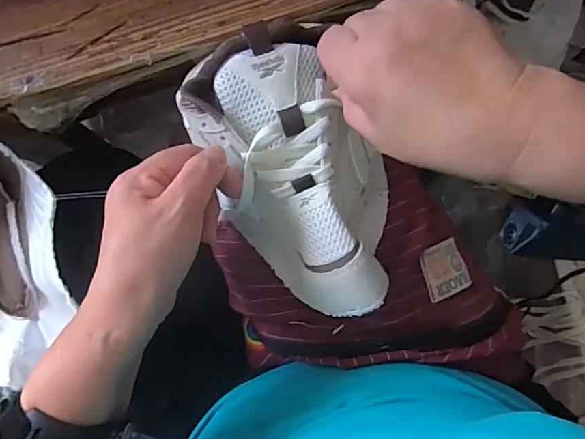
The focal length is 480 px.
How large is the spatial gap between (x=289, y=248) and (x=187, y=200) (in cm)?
9.2

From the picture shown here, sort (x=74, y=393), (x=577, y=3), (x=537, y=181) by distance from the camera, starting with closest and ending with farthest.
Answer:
1. (x=537, y=181)
2. (x=74, y=393)
3. (x=577, y=3)

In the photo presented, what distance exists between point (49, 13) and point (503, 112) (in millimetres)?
323

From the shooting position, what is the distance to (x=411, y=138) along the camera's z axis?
243 mm

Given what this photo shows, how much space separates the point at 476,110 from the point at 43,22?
12.34 inches

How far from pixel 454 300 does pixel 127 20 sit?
1.067 feet

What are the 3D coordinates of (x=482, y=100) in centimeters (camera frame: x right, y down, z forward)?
(8.9, -5.6, 22.3)

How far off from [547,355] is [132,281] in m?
0.62

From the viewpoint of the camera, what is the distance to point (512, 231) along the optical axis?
10.77 inches

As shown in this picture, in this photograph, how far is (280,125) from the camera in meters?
0.32

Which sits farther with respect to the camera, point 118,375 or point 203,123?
point 203,123

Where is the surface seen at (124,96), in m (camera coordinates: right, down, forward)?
(-0.141, -0.104, 0.393)

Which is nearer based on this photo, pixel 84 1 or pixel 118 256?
pixel 118 256

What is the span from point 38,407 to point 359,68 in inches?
9.66

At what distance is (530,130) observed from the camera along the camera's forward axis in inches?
8.65

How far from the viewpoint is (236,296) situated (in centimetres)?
39.4

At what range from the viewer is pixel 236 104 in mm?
325

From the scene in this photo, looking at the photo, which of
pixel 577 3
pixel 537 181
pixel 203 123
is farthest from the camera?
pixel 577 3

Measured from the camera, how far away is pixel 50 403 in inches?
10.15

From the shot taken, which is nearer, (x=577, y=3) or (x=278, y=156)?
(x=278, y=156)

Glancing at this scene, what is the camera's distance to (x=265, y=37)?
12.71 inches

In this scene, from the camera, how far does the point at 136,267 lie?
26.5cm

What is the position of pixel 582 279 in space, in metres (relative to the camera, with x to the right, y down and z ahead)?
(0.442, 0.090, 0.746)
